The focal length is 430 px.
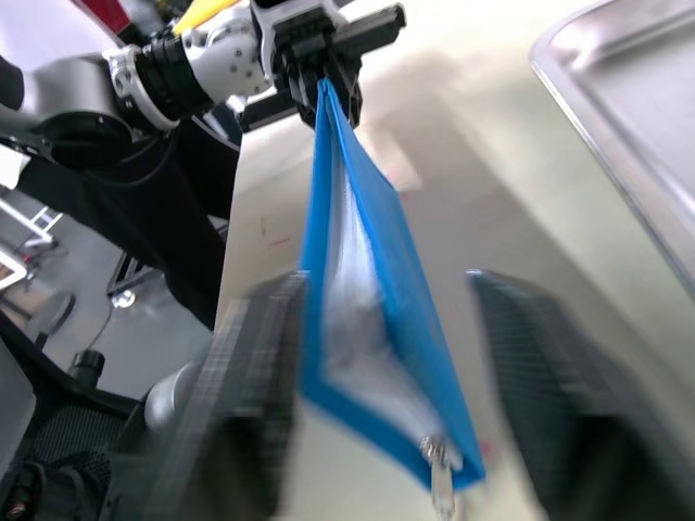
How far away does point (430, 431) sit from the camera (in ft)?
0.37

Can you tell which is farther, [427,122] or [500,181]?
[427,122]

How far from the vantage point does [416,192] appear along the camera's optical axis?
247 millimetres

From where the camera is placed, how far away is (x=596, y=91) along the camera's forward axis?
0.23 metres

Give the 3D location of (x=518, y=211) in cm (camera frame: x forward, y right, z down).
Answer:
(20.2, 8.1, -2.1)

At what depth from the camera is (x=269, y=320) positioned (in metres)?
0.07

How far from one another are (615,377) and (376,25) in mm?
261

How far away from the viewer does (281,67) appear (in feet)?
0.87

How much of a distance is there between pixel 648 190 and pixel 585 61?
0.13 metres

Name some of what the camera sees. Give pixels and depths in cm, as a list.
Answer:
- pack (369, 293): 9.8 cm

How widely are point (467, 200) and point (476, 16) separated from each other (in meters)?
0.25

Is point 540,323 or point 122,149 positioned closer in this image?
point 540,323

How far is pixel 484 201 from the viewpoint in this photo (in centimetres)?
21.6

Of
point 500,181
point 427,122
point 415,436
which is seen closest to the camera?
point 415,436

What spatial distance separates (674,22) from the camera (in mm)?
245

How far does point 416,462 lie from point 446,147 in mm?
196

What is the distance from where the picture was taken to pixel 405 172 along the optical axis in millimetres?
266

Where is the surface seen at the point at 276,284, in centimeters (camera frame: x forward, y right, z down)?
(8.6, -1.4, 0.6)
